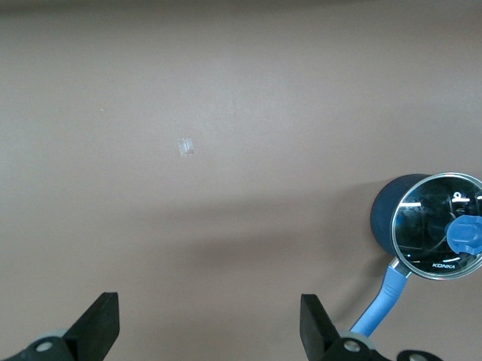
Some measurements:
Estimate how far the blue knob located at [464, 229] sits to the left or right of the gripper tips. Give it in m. Maybe 0.341 m to the right.
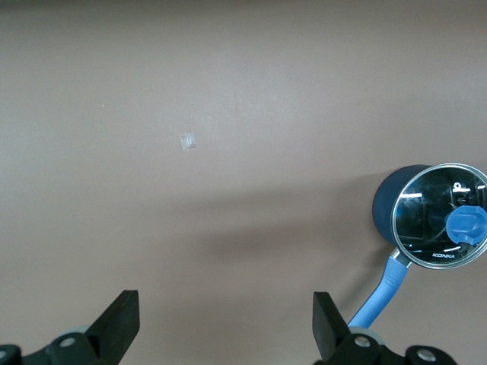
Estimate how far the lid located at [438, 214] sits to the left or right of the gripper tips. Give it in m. Maybe 0.308 m to the right.
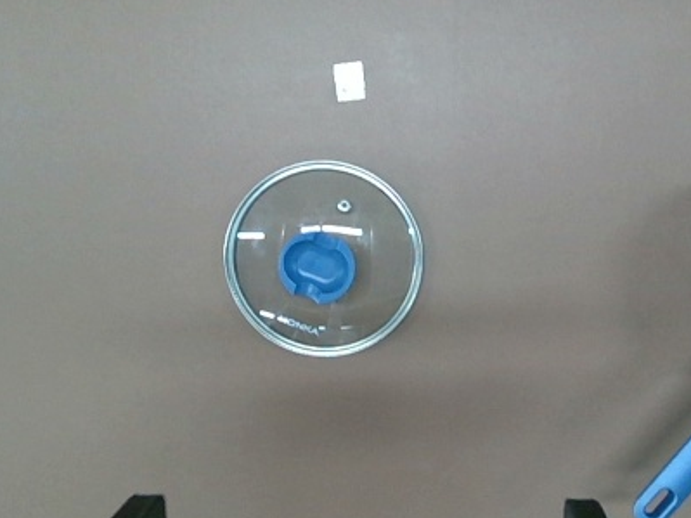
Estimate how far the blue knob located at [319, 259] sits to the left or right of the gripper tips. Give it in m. Maybe 0.063 m to the left.
